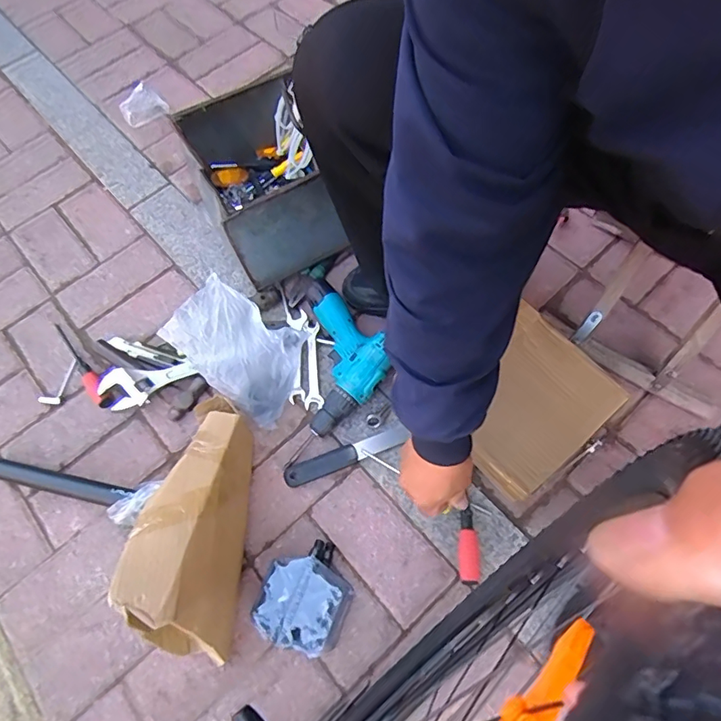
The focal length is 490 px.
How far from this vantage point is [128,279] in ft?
2.911

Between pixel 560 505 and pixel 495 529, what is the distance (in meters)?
0.098

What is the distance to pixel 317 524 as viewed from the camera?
69.2 centimetres

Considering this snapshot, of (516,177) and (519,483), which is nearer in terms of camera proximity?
(516,177)

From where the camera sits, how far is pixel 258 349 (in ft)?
2.348

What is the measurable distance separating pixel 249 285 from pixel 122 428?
0.313 m

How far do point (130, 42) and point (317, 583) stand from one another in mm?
1208

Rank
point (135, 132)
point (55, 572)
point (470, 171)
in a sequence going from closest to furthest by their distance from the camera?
1. point (470, 171)
2. point (55, 572)
3. point (135, 132)

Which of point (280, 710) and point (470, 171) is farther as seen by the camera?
point (280, 710)

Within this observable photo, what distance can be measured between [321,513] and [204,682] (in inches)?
9.53

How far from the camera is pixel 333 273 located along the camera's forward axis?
2.854ft

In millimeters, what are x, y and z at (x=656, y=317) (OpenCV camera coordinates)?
(465, -67, 778)

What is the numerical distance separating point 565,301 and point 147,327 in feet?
2.311

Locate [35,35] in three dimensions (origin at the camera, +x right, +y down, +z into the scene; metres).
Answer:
(-0.751, -0.751, 1.143)

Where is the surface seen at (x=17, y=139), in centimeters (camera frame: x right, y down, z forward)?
(-70.6, -45.4, 101.8)

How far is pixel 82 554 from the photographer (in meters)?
0.683

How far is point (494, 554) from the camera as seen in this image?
0.658m

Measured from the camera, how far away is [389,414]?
748 mm

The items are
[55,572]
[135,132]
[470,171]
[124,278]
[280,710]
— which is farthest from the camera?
[135,132]

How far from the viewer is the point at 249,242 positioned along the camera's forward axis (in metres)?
0.736

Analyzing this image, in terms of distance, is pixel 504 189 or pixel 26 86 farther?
pixel 26 86

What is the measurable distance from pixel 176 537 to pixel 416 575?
1.015 feet

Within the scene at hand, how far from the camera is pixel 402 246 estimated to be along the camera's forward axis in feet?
1.232
